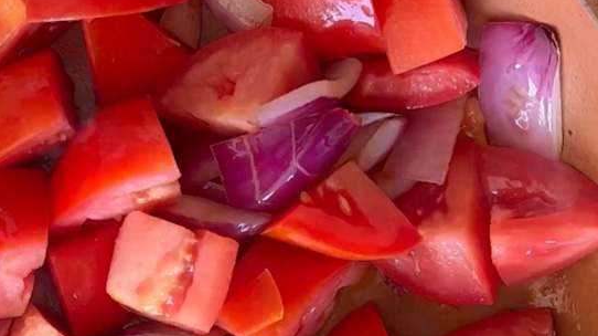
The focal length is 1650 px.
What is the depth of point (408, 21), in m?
0.39
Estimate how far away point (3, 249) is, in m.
0.39
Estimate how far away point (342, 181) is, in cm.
39.9
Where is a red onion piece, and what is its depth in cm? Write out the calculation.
Position in the image: (522, 87)
Endpoints: (511, 22), (537, 155)
Size in pixels = sqrt((537 - 511)^2 + (155 - 22)^2) = 136 px
Actual size ≈ 3.3 cm
Distance = focal length * actual size / size in pixels = 1650 * 3.3 / 136 = 40.0 cm
